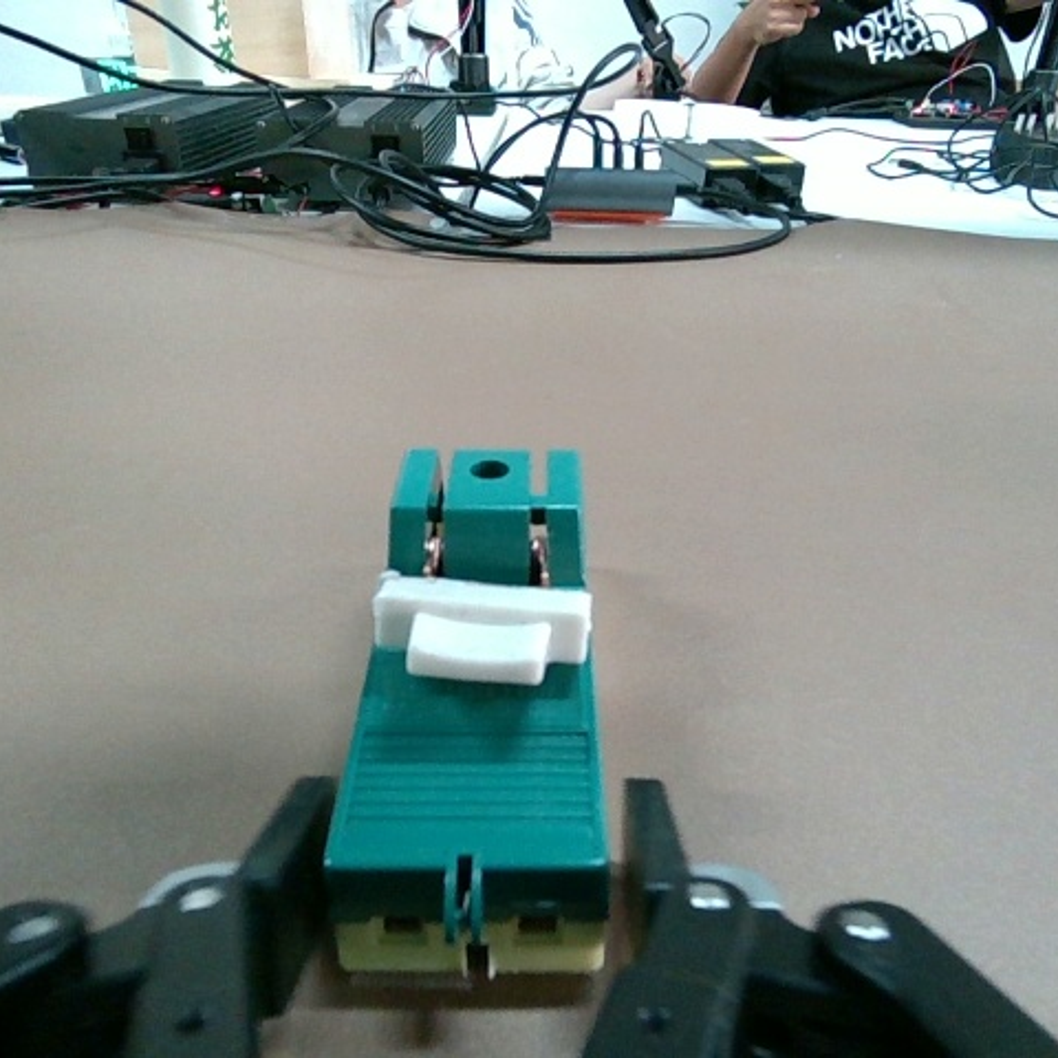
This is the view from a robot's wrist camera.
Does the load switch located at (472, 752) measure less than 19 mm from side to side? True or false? False
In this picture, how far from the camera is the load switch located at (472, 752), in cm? 14.4 cm
